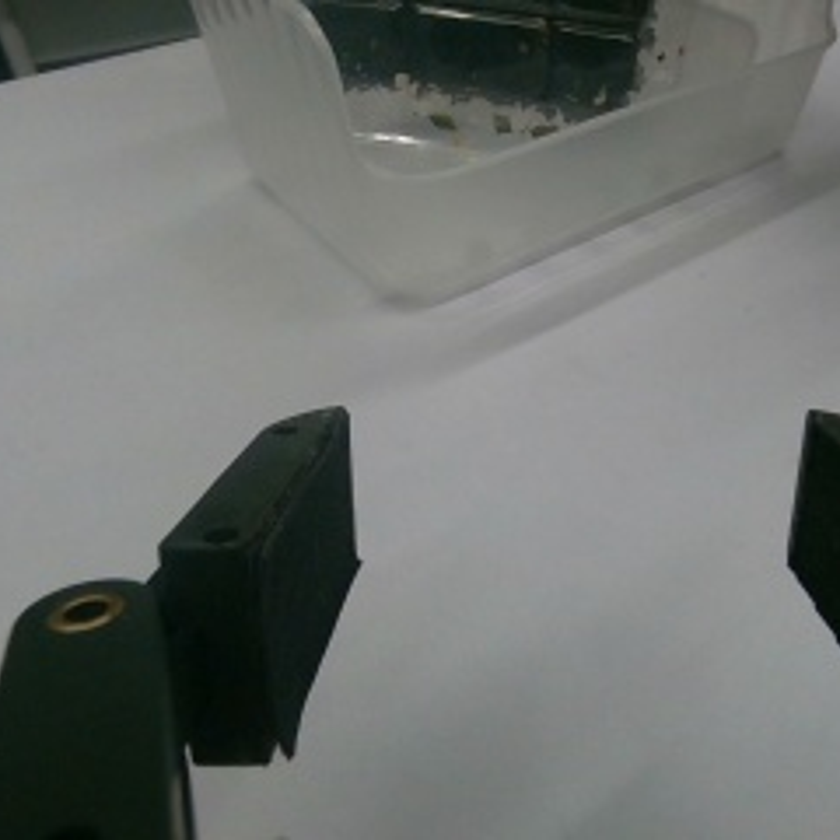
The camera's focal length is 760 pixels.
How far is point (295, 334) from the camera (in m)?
0.248
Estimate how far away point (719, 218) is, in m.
0.306
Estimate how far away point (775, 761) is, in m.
0.158
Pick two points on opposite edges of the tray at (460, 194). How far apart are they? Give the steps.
Physical size ≈ 22.6 cm
Opposite edges: (243, 152), (778, 152)
Apparent size = 778 - 243 = 535 px
